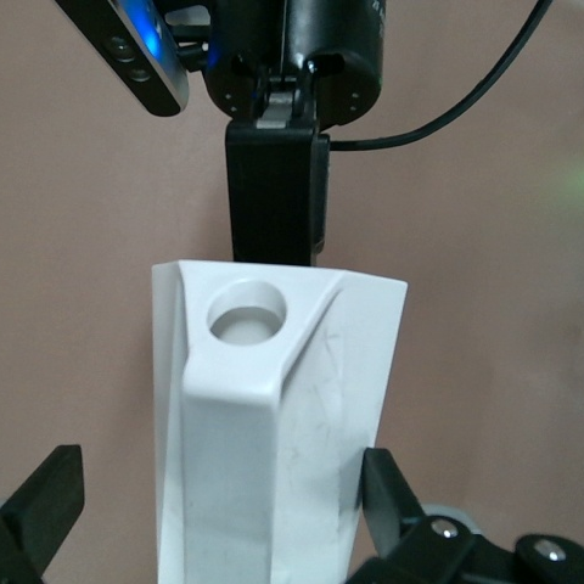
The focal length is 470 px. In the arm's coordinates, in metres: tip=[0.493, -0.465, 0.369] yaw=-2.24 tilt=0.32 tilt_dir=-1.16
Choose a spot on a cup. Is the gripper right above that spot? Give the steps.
Cup: at (271, 426)
Going straight down, the gripper lands at: (221, 475)
Error right in the image ≈ 0.009 m
Error up in the image ≈ 0.020 m
Image right, in the arm's axes = (cos(yaw), sin(yaw)) = (cos(-2.24), sin(-2.24)) = (-0.620, -0.784)
Image up, in the arm's axes = (-sin(yaw), cos(yaw)) = (0.784, -0.620)
Move = error right * image right + error up * image up = 0.009 * (-0.620, -0.784) + 0.020 * (0.784, -0.620) = (0.010, -0.019) m
Goal = tip + move = (0.493, -0.465) + (0.010, -0.019) = (0.503, -0.484) m
Distance to move = sqrt(0.010^2 + (-0.019)^2) = 0.021 m
Lined up (within 0.02 m)? 0.021 >= 0.02, so no
